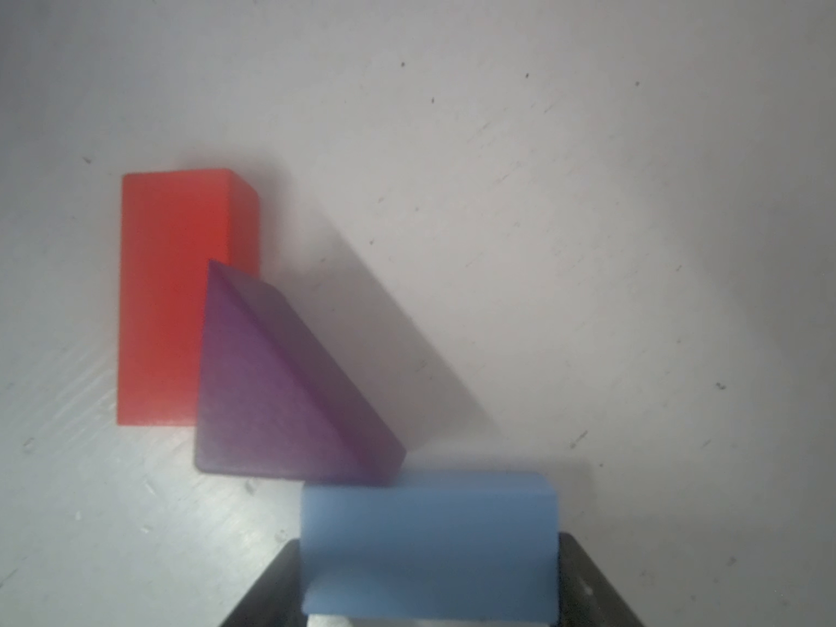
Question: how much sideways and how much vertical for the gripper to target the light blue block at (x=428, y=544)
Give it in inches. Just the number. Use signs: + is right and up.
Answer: 0.2, 0.6

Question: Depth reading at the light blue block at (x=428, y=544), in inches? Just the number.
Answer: 3.1

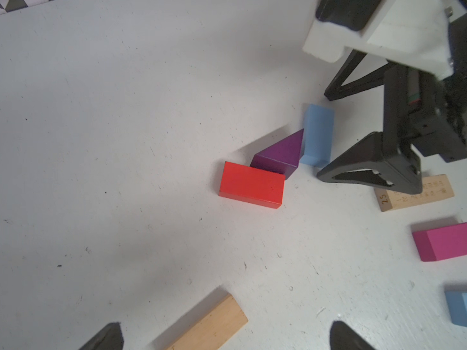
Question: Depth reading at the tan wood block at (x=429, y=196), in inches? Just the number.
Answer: 8.7

